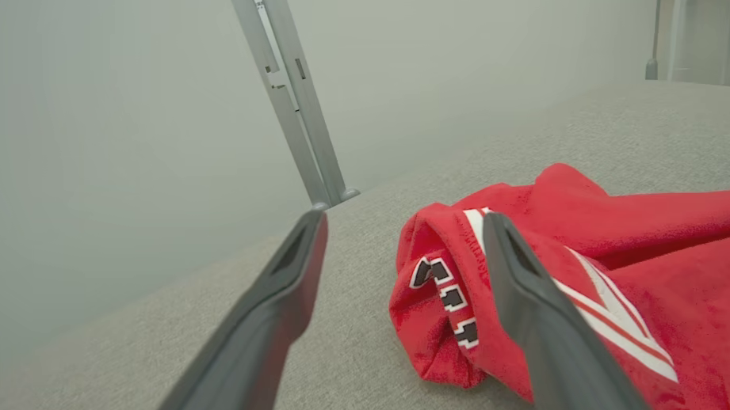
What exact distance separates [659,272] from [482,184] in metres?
0.20

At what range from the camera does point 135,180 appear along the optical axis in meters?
0.61

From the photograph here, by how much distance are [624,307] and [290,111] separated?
59.2 cm

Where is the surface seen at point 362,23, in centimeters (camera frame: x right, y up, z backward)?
(-0.3, 31.7, -67.1)

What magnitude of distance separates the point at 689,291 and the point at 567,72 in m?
0.89

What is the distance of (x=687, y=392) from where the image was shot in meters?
0.17

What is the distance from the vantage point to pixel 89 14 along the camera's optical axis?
1.695 feet

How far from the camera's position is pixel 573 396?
0.198ft

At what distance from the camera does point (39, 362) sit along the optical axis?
33.3cm

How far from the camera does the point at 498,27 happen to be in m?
0.79

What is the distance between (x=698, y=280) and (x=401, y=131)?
24.62 inches

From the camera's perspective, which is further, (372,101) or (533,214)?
(372,101)

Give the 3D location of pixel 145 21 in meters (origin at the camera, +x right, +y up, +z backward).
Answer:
(-0.305, 0.256, -0.545)

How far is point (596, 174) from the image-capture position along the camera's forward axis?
351 mm

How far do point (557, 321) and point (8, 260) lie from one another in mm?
752

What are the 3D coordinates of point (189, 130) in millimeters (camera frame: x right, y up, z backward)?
(-274, 116, -616)

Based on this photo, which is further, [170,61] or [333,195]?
[333,195]

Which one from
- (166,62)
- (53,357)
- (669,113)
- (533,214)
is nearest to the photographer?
(533,214)

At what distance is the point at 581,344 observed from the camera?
2.62 inches

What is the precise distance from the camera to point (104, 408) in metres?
0.26

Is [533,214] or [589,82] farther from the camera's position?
[589,82]

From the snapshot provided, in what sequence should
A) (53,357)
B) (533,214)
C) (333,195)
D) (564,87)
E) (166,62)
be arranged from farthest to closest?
(564,87)
(333,195)
(166,62)
(53,357)
(533,214)

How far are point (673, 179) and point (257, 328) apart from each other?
1.254 feet
